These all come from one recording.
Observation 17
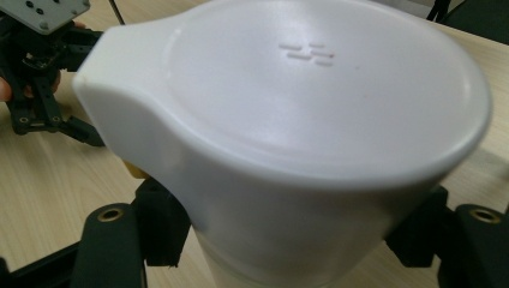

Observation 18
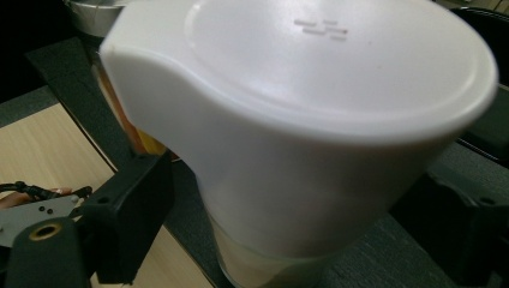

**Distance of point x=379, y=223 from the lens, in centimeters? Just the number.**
16.9

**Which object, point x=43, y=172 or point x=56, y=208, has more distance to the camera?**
point x=43, y=172

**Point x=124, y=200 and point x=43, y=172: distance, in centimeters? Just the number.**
47.2

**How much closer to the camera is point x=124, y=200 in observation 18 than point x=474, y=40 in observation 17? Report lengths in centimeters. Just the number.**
35.2

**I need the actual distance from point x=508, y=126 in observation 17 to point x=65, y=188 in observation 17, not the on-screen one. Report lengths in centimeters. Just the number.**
47.0

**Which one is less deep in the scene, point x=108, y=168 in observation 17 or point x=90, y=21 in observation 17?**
point x=108, y=168 in observation 17

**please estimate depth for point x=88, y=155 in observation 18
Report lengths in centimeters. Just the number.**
44.7

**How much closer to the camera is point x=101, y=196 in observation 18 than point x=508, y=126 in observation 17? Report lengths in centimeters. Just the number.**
22.5

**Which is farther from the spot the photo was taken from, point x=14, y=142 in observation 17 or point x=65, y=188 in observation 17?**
point x=14, y=142 in observation 17

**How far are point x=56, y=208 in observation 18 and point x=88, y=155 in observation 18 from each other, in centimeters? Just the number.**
19.6

